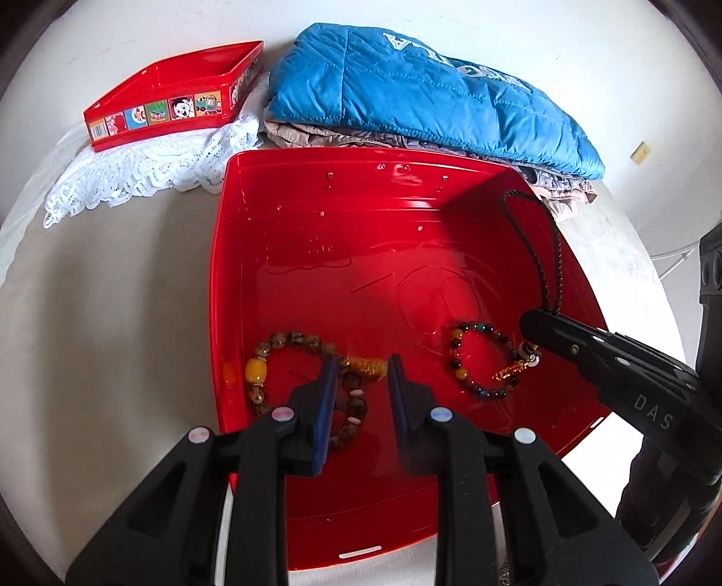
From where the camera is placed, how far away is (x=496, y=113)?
0.24 m

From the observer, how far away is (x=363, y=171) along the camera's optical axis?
20.0 cm

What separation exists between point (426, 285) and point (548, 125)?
28.0cm

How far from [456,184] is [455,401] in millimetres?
186

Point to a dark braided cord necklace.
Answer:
(553,252)

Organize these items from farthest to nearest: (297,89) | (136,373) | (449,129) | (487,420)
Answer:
1. (449,129)
2. (297,89)
3. (487,420)
4. (136,373)

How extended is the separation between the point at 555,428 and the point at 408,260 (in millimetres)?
189

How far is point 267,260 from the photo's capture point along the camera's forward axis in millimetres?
197

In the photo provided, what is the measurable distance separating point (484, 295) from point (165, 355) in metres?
0.25

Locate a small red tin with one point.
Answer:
(171, 94)

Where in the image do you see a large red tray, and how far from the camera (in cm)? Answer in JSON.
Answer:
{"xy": [315, 189], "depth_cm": 20.5}

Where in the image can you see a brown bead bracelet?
(280, 342)

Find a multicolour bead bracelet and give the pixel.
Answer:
(456, 355)

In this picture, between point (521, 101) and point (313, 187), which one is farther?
point (521, 101)

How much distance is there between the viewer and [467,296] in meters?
0.22

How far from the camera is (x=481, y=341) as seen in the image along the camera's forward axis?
7.83 inches

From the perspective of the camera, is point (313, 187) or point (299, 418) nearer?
point (299, 418)

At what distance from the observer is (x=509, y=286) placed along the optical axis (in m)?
0.23

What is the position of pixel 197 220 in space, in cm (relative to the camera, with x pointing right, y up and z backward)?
(-14.1, 6.5, -20.2)

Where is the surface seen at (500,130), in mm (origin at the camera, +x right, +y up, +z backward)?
(154, 186, -241)

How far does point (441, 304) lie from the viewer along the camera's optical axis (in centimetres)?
20.8

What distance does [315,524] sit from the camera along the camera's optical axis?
11.6 cm

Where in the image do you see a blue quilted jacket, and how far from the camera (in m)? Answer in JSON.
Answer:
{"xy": [429, 90], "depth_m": 0.218}
